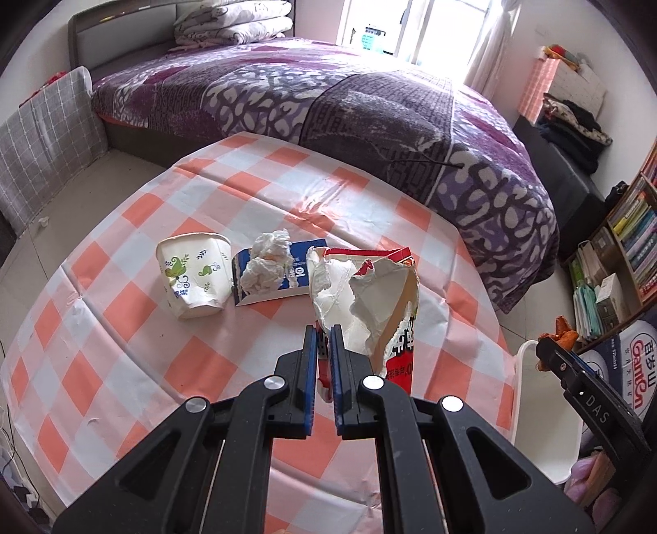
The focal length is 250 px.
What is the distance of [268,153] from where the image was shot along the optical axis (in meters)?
0.395

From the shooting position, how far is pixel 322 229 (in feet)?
0.992

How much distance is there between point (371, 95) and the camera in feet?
1.386

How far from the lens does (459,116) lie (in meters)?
0.487

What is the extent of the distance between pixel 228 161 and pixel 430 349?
1.287 feet

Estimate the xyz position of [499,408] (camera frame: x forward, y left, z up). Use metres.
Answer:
(0.213, -0.209, -0.161)

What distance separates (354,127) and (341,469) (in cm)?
48.1

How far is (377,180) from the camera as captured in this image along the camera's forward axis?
0.401m

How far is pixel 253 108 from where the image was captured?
1.409 feet

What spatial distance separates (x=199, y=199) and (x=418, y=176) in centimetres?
35.0

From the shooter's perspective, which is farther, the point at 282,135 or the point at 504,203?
the point at 282,135

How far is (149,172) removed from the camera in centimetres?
73.8

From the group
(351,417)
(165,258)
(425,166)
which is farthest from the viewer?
(425,166)

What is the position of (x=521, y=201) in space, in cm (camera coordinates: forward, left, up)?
(34.0, -35.7, 12.9)

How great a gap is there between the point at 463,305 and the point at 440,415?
0.278 m

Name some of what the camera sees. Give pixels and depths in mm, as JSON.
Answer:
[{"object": "paper cup", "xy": [193, 275], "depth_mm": 216}, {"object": "crumpled tissue", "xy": [267, 263], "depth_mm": 216}, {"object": "blue box", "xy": [300, 275], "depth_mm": 251}, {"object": "tabletop", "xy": [288, 193], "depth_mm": 330}, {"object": "torn red snack bag", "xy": [370, 304], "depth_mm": 121}]

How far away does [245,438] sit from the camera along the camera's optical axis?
51 mm

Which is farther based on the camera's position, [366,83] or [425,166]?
[366,83]
